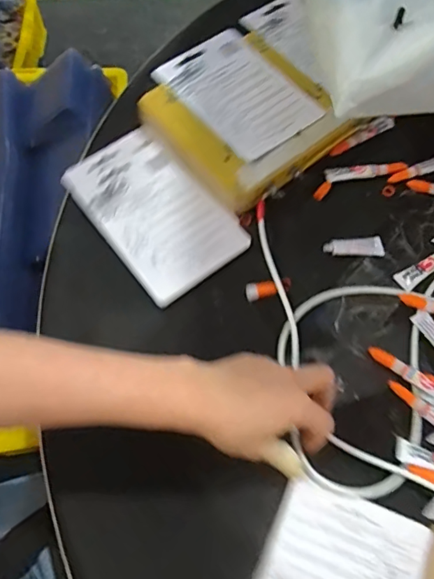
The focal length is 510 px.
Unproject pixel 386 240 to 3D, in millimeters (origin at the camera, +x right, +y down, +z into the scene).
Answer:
(175, -50, 526)

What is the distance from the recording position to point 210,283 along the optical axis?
0.496m

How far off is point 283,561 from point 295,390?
13.4 cm

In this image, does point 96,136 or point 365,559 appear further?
point 96,136

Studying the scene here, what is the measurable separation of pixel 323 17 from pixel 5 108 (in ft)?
1.789

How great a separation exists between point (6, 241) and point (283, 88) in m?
0.426

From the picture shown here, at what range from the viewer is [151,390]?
343mm

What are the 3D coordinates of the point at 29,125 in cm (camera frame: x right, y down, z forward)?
(-28.1, -24.6, 76.1)

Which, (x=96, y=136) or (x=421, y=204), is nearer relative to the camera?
(x=421, y=204)

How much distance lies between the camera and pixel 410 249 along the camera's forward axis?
520mm

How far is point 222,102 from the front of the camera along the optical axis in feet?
1.800

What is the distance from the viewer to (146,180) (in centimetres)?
55.0

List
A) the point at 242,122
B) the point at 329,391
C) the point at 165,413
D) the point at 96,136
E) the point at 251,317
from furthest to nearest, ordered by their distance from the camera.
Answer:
the point at 96,136
the point at 242,122
the point at 251,317
the point at 329,391
the point at 165,413

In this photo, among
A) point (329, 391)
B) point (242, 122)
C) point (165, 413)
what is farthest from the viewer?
point (242, 122)

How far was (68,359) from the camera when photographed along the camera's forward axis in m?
0.338

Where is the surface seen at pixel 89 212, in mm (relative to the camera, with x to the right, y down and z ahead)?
(-134, -81, 536)

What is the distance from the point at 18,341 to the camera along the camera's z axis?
0.333 m

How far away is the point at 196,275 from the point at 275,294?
0.260 ft

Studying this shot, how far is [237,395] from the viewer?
0.360 metres

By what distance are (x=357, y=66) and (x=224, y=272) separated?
0.216 meters

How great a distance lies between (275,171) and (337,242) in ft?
0.314

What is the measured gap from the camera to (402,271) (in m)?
0.506

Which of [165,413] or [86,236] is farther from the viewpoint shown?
[86,236]
